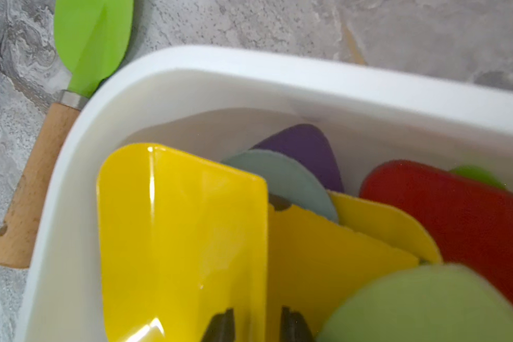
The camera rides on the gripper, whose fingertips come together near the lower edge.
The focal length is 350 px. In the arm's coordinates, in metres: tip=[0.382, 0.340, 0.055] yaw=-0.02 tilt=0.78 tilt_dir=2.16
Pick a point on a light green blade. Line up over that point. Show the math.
Light green blade: at (94, 0)
Spot straight below the gripper: (262, 331)
Offset right in the picture ≈ -0.126 m
Offset up in the picture ≈ 0.135 m
Picture right, in the arm's axes = (cos(yaw), sin(yaw)) = (cos(-0.02), sin(-0.02)) = (1.000, -0.020)
Picture up, in the arm's axes = (-sin(yaw), cos(yaw)) = (0.020, 1.000)
Move = offset right × picture right + offset up × picture up = -0.126 × (1.000, -0.020) + 0.135 × (0.020, 1.000) = (-0.123, 0.138) m
Goal = tip + move = (0.382, 0.340) + (-0.123, 0.138) = (0.259, 0.478) m
Length of the move = √((-0.123)² + 0.138²) = 0.185 m
Lined up already (within 0.02 m)? 0.185 ≥ 0.02, so no
